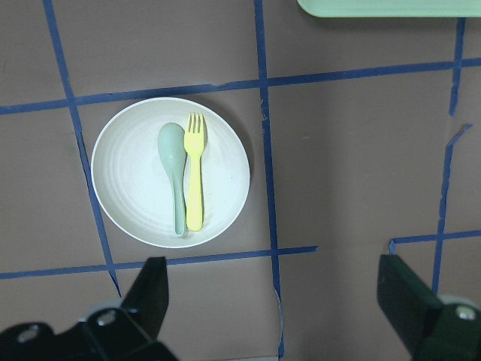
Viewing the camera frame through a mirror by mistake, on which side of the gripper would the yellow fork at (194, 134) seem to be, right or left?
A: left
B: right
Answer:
B
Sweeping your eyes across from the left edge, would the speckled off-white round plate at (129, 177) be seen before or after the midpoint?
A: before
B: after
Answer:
A
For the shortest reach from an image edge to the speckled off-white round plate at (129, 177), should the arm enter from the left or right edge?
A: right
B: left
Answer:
B
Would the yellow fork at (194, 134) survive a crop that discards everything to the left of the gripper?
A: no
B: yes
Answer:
A
